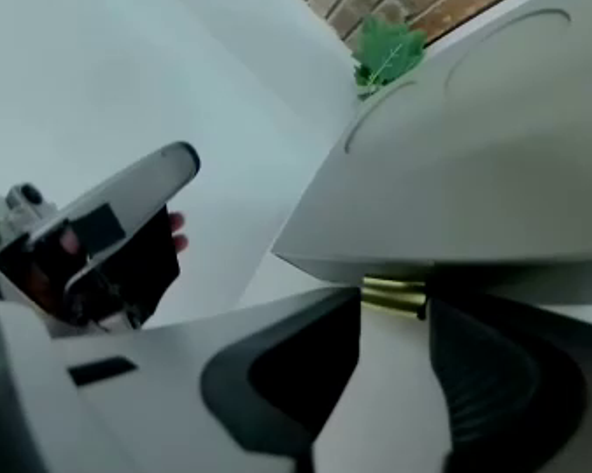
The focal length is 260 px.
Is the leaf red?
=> No, the leaf is green.
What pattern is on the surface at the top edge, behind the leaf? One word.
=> Brick
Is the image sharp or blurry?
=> Somewhat blurry
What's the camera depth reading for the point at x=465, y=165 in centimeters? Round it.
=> Around 8 cm.
